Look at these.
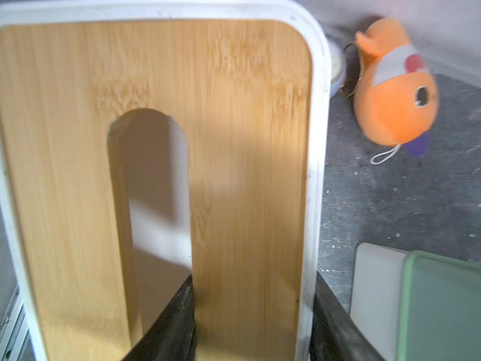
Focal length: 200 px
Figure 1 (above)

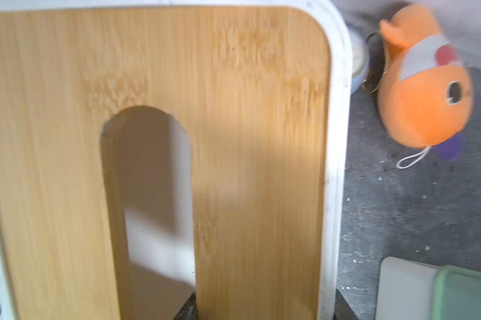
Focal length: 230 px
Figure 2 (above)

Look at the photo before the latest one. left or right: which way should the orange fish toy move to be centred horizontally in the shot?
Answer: left
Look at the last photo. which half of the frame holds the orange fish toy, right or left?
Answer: right
